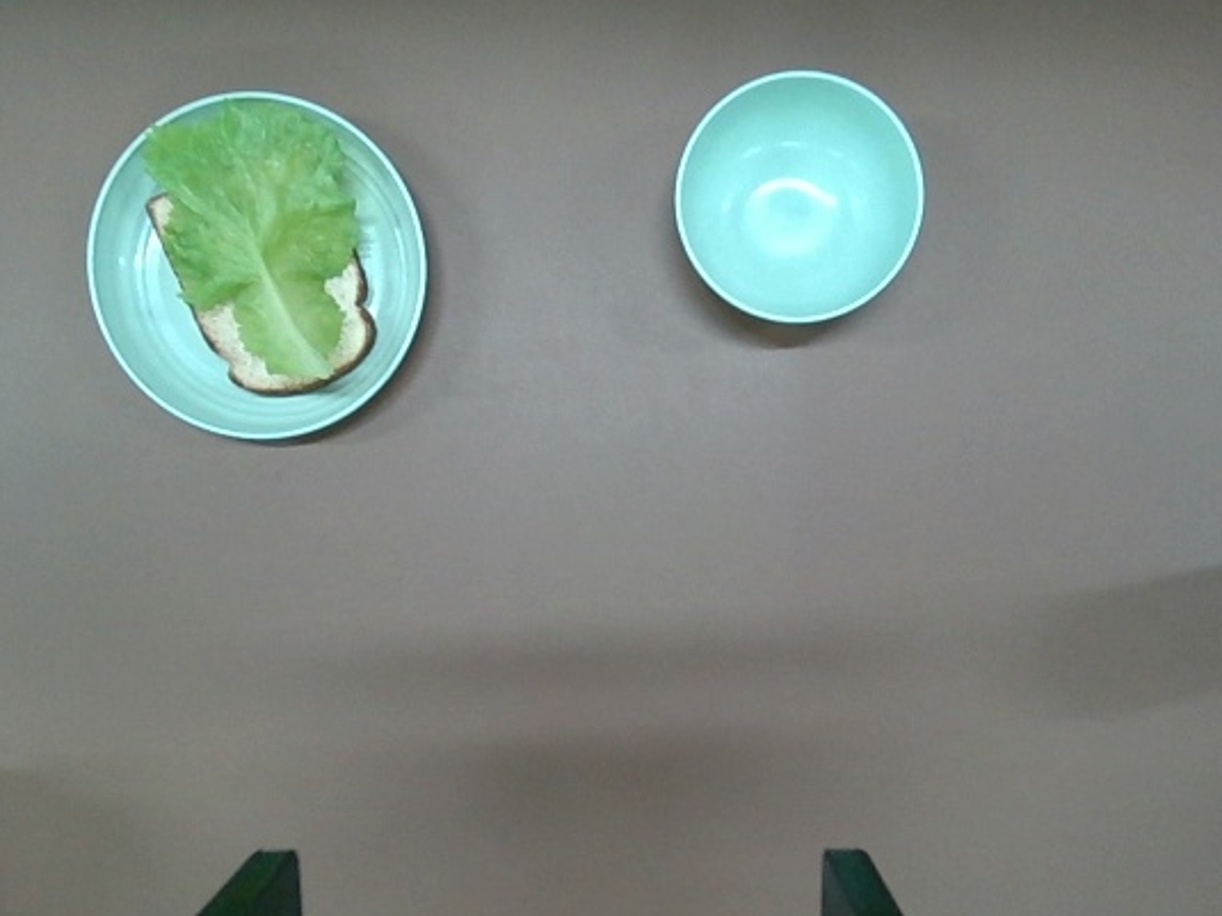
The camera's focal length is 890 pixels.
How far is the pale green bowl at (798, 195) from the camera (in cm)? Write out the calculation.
True span ≈ 13.3 cm
Edge pixels: (799, 71), (799, 320)
Apparent span = 320 - 71 = 249 px
Depth = focal length × true span / apparent span = 890 × 13.3 / 249 = 47.5 cm
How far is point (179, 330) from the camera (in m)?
0.536
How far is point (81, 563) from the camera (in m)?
0.560
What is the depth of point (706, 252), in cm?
51.2
